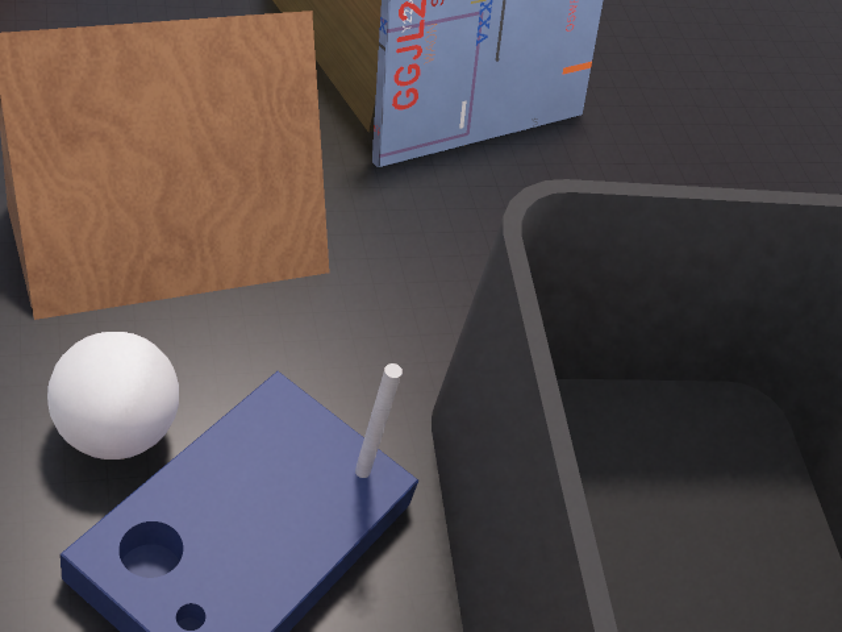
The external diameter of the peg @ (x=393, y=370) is 5 millimetres.
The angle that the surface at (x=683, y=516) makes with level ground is 0°.
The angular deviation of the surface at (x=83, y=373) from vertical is 60°.
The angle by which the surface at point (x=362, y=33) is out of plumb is 0°.
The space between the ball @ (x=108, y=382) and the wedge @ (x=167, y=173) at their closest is 35 millimetres.
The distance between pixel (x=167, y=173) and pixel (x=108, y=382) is 92 millimetres.
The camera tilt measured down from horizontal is 49°.
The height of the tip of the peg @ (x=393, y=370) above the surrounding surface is 54 millimetres.
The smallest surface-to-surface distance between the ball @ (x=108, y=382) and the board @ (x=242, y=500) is 8 millimetres.
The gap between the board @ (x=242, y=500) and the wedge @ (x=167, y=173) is 50 millimetres.
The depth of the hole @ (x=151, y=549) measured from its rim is 14 millimetres.
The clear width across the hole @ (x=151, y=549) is 18 millimetres.
